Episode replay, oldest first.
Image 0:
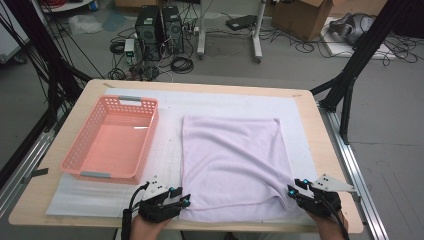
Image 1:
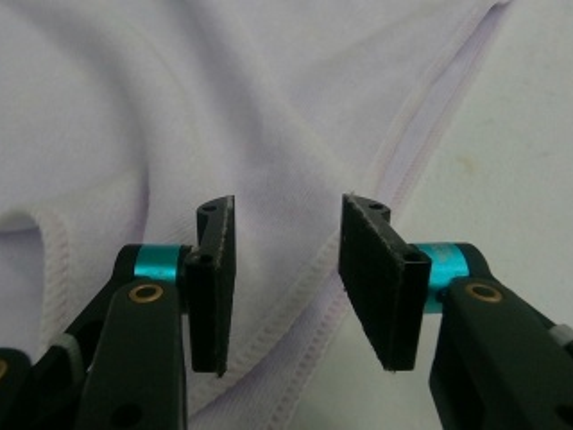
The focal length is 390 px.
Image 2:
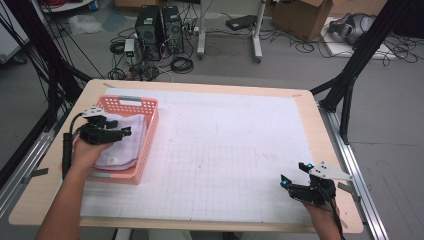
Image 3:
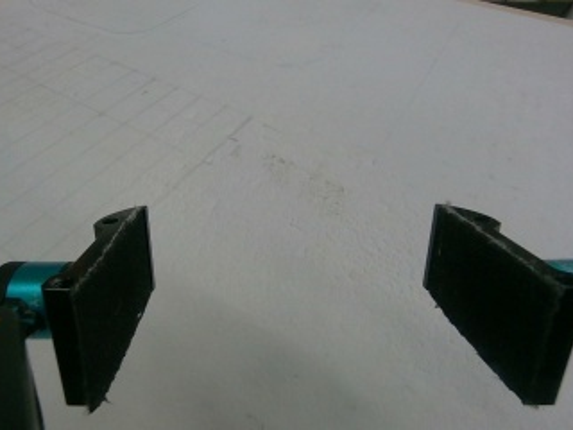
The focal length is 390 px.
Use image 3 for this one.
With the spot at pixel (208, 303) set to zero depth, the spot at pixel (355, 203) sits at 4.3 centimetres.
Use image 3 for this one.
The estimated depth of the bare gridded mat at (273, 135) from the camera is 22.5 centimetres.
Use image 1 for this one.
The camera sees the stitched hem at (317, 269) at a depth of 11.6 centimetres.
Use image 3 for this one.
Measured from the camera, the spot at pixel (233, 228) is 17.9 centimetres away.
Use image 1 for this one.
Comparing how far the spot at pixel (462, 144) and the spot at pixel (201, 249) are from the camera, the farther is the spot at pixel (462, 144).
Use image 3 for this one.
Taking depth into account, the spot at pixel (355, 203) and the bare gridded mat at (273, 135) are 6.5 centimetres apart.
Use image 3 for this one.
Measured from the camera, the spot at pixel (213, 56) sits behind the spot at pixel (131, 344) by 14.3 centimetres.
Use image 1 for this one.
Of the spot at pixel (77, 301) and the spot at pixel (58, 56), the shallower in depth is the spot at pixel (77, 301).
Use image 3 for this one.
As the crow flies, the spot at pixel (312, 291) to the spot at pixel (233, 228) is 4.6 centimetres.
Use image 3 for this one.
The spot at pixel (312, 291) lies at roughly 16.1 centimetres from the camera.
